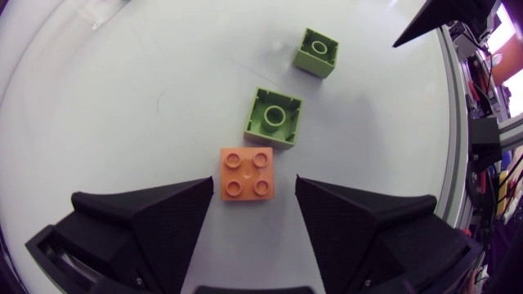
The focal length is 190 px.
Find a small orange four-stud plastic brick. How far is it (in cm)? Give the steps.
Position in the image: (247, 173)
Edge pixels: (219, 174), (273, 173)
Apparent size = sqrt((273 - 219)**2 + (174 - 173)**2) = 54 px
Actual size ~ 3.1 cm
Depth = focal length * actual size / apparent size = 190 * 3.1 / 54 = 10.9 cm
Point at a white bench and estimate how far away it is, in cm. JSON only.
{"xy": [122, 105], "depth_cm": 12.9}
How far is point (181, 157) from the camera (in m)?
0.124
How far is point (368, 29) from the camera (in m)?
0.176
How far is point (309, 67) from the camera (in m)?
0.139
